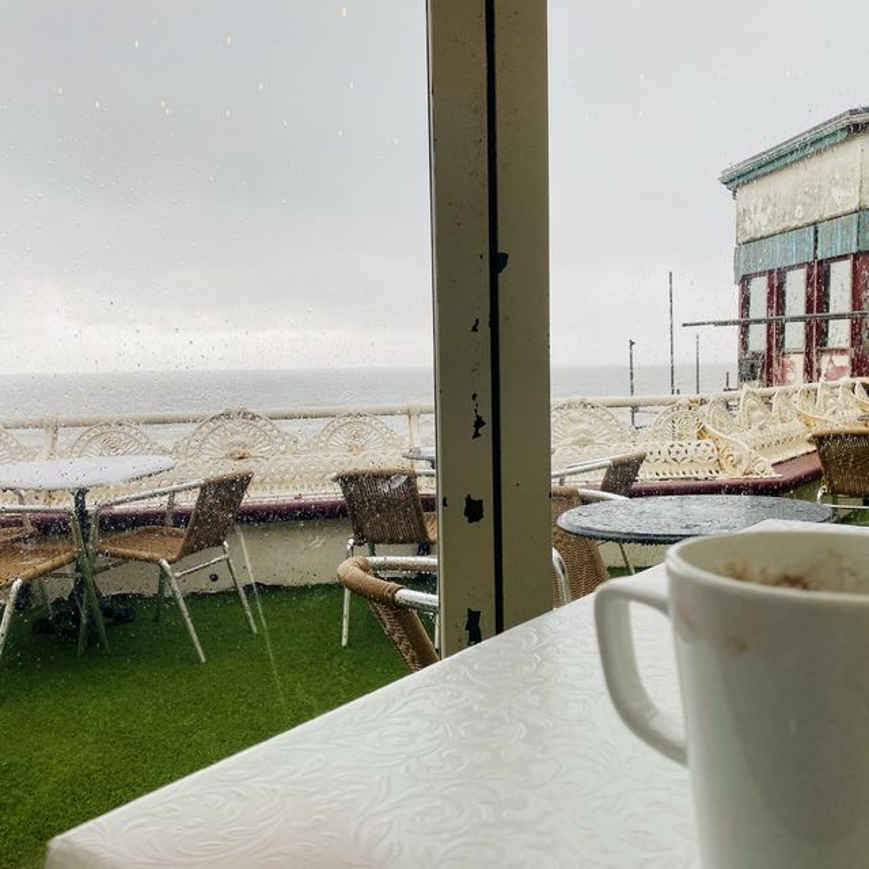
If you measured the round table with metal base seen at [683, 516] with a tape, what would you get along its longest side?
0.8 metres
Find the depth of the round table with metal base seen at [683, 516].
3.4 metres
